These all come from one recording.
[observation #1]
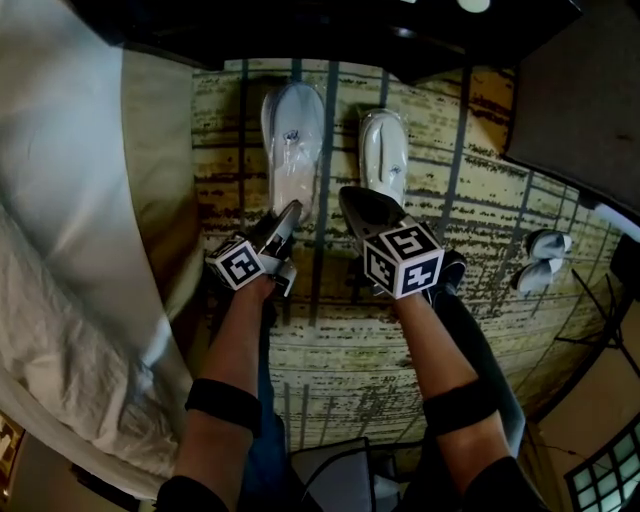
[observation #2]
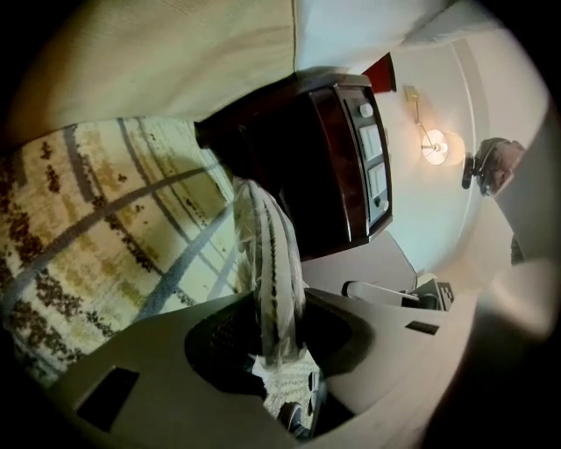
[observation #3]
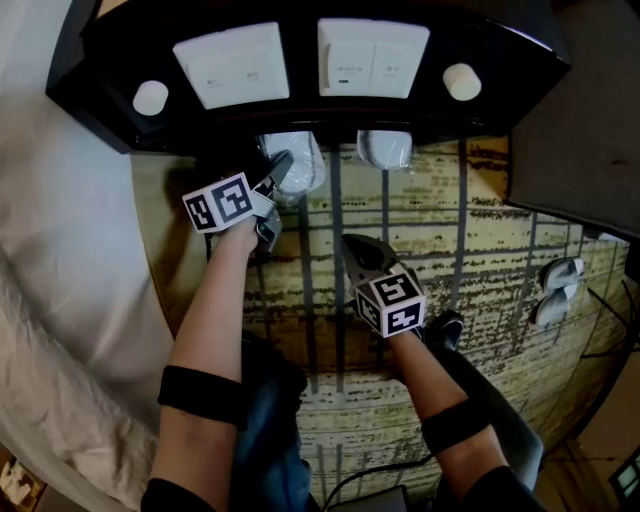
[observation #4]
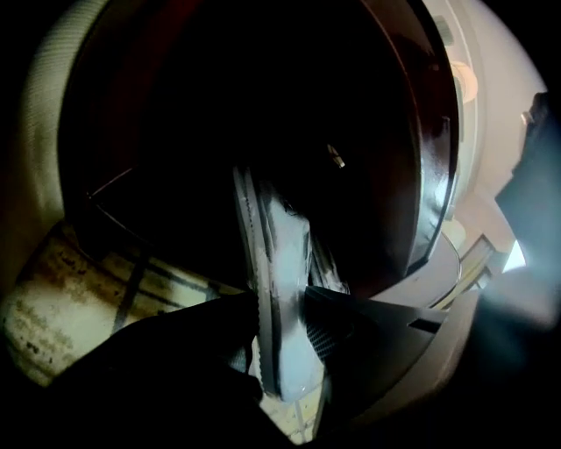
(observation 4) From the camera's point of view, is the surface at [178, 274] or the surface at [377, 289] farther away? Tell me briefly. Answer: It's the surface at [377, 289].
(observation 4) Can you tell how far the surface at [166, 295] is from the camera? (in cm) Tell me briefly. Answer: The camera is 14.7 cm from the surface at [166, 295].
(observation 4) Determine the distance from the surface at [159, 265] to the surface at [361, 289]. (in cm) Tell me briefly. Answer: I get 41.3 cm.
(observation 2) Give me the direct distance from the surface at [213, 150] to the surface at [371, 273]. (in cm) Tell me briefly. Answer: About 89.1 cm apart.
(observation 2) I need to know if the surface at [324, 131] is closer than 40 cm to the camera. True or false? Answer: true
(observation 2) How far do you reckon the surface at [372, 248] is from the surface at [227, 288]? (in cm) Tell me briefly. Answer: Just about 86.9 cm.
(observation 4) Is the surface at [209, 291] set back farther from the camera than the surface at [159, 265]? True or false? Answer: true
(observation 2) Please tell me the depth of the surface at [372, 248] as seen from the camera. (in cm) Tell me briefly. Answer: I'd estimate 74.1 cm.
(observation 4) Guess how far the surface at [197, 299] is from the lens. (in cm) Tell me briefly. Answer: Roughly 18.2 cm from the viewpoint.
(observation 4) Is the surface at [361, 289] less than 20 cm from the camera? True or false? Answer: false
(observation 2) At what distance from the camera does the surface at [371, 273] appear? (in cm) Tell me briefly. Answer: It's about 59.9 cm away.
